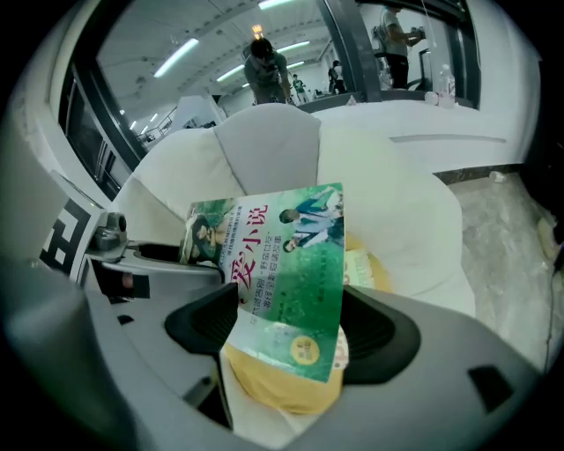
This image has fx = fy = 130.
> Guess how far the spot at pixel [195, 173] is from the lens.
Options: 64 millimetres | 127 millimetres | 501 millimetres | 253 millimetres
253 millimetres
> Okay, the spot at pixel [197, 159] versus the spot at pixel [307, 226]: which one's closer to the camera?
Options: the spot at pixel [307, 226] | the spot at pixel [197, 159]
the spot at pixel [307, 226]
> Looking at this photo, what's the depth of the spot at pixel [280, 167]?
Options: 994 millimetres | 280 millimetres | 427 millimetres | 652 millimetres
280 millimetres
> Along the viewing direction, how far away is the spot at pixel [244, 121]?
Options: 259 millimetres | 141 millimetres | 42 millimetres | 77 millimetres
259 millimetres
